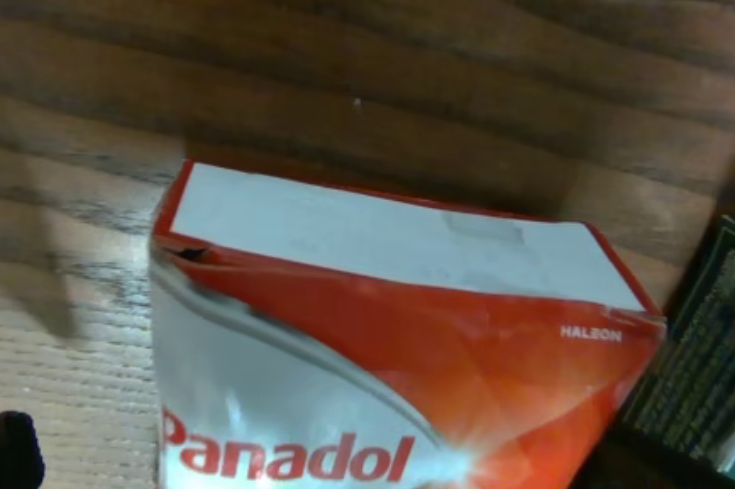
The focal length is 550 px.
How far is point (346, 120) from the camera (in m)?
0.091
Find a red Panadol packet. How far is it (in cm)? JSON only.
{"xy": [408, 340], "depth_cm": 7.0}
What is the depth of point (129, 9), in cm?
8.2
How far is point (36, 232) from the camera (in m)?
0.100
